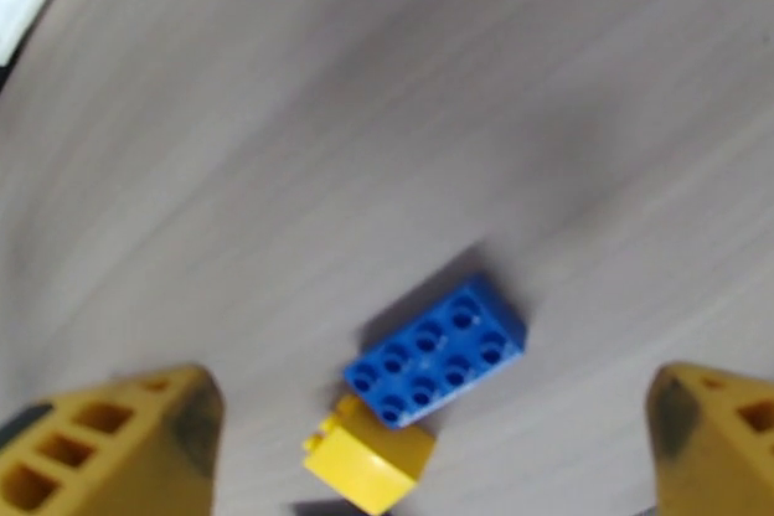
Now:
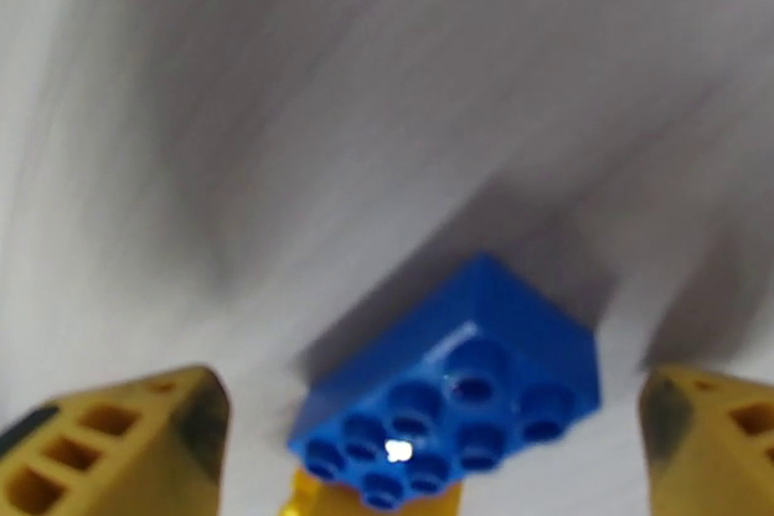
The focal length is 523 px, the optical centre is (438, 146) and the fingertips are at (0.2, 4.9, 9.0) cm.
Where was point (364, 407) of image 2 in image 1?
[400, 337]
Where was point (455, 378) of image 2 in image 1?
[453, 315]
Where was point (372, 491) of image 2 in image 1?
[387, 407]
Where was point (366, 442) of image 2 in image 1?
[397, 357]
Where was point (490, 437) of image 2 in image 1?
[463, 361]
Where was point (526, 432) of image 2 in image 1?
[483, 356]
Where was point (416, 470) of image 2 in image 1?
[418, 385]
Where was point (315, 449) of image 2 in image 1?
[361, 368]
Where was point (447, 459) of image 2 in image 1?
[437, 379]
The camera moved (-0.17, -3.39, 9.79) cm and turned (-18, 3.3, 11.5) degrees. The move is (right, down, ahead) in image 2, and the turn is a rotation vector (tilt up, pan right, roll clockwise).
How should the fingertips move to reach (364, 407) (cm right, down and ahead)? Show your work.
Same point in image 1: (400, 337)
Lens distortion: small
With the camera's turn undone = (400, 337) rotated by (18, -3.3, -11.5) degrees = (394, 173)
Disparity in y = 173 - 407 = -234 px
Pixels from centre = 173 - 146 = 27 px
Depth = (focal length × move down - pixels from centre × move ahead) / disparity = (523 × (-3.39) - 27 × 9.79) / (-234) = (-1772.97 - 264.33) / (-234) = -2037.3 / (-234) = 8.7 cm
Right of the camera ≈ -1.4 cm
Down from the camera ≈ 4.8 cm
From the fingertips = (right, down, depth) - fingertips = (-1.4, 4.8, 8.7) - (0.2, 4.9, 9.0) = (-1.6, -0.1, -0.3) cm
Between the fingers? yes
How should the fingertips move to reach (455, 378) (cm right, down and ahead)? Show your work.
Same point in image 1: (453, 315)
Lens distortion: small
With the camera's turn undone = (453, 315) rotated by (18, -3.3, -11.5) degrees = (439, 143)
Disparity in y = 143 - 378 = -235 px
Pixels from centre = 143 - 146 = -3 px
Depth = (focal length × move down - pixels from centre × move ahead) / disparity = (523 × (-3.39) - (-3) × 9.79) / (-235) = (-1772.97 - (-29.37)) / (-235) = -1743.6 / (-235) = 7.4 cm
Right of the camera ≈ 0.3 cm
Down from the camera ≈ 3.6 cm
From the fingertips = (right, down, depth) - fingertips = (0.3, 3.6, 7.4) - (0.2, 4.9, 9.0) = (0.1, -1.3, -1.6) cm
Between the fingers? no
